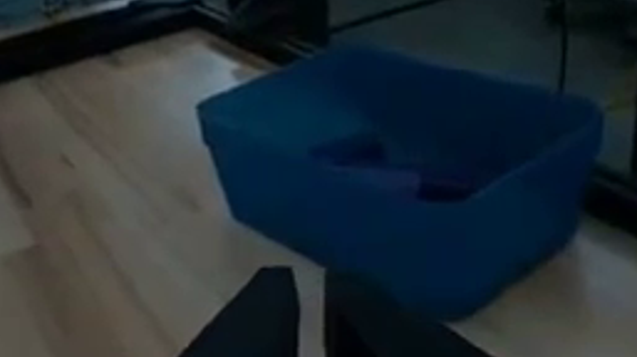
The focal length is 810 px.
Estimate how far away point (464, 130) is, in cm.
46.5
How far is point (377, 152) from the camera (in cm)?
50.1
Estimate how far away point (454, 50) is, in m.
3.07
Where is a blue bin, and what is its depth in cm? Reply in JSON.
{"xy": [402, 162], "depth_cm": 49.0}
